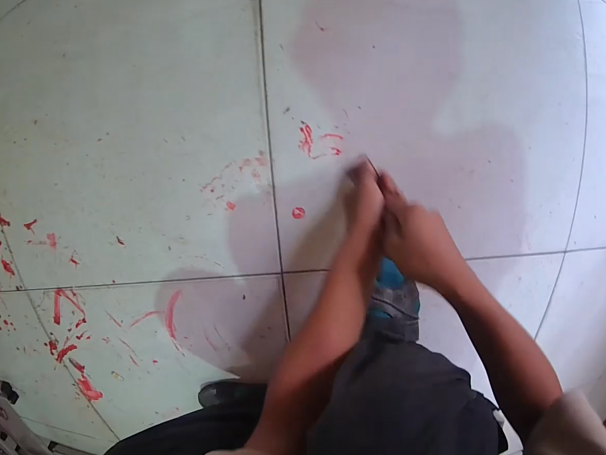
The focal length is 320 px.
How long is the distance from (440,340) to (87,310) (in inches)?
29.36

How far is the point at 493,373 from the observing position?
0.28 m

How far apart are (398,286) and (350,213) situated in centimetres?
16.7

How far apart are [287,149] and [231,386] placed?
49.1 centimetres

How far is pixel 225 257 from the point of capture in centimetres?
49.8

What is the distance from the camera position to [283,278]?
51.6 centimetres

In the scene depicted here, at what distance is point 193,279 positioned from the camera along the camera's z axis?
1.688 ft

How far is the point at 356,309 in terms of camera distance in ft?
1.15

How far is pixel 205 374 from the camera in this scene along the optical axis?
0.60 m

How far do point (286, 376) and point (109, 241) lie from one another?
1.257ft

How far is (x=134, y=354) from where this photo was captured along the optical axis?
0.58 m

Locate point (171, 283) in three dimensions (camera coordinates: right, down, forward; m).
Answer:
(-0.231, 0.093, 0.516)

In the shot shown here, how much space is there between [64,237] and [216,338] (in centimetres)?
36.0

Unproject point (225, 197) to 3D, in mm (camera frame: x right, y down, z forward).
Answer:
(-115, -46, 463)

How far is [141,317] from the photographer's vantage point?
21.34 inches

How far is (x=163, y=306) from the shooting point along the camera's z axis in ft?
1.75

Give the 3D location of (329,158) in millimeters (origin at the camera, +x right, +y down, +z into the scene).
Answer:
(37, -99, 446)
